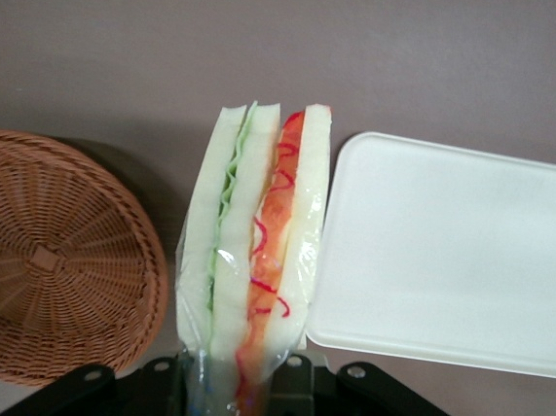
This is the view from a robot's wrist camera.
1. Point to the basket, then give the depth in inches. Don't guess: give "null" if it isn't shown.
column 58, row 257, 16.8 in
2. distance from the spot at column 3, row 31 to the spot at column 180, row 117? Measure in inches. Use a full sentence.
Between the spot at column 3, row 31 and the spot at column 180, row 117, the distance is 7.3 in.
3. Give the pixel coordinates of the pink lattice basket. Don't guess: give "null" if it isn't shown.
null
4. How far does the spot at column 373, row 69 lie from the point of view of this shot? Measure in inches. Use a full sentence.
In this image, the depth of the spot at column 373, row 69 is roughly 14.9 in.
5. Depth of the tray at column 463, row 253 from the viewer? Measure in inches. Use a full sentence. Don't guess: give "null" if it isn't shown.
Relative to the camera, the tray at column 463, row 253 sits at a depth of 17.1 in.
